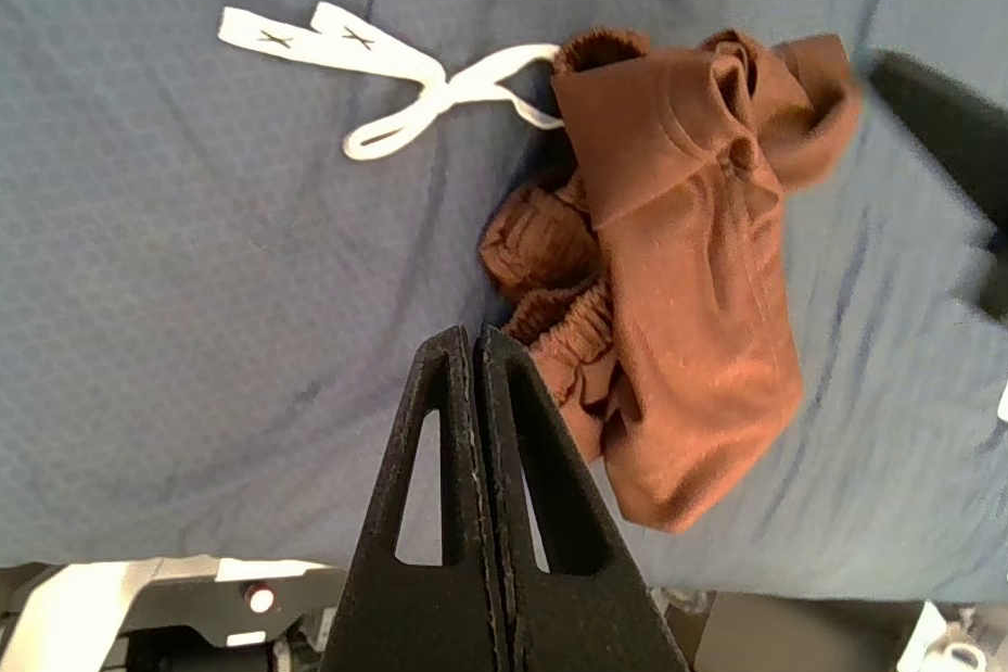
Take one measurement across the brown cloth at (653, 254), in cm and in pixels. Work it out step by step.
Actual size ≈ 20.1 cm
Edges: (609, 475), (696, 48)
Apparent size = √((696 − 609)² + (475 − 48)²) = 436 px
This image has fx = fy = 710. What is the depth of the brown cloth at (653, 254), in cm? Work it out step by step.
Depth = focal length × actual size ÷ apparent size = 710 × 20.1 ÷ 436 = 32.7 cm
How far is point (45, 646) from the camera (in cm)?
59.8
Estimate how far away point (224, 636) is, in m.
0.752
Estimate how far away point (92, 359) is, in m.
0.267
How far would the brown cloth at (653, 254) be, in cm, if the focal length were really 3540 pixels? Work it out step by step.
Depth = focal length × actual size ÷ apparent size = 3540 × 20.1 ÷ 436 = 163.2 cm
